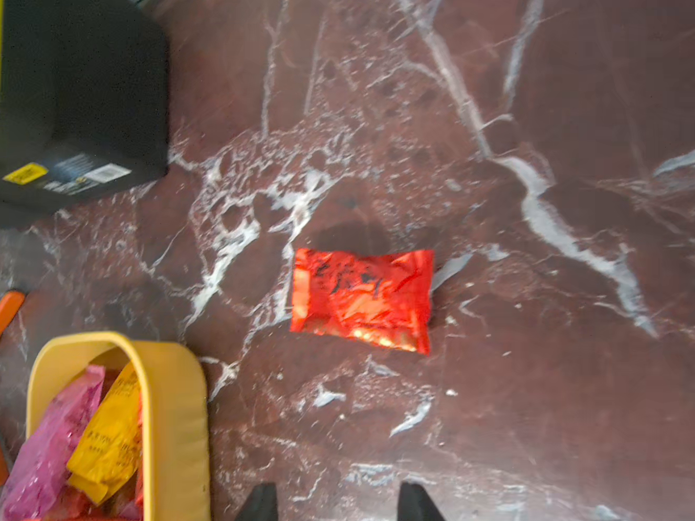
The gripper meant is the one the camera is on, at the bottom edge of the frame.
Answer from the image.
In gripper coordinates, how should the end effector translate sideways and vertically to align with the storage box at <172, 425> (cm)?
left by 11.8 centimetres, then down by 10.0 centimetres
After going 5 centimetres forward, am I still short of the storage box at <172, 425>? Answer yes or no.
yes
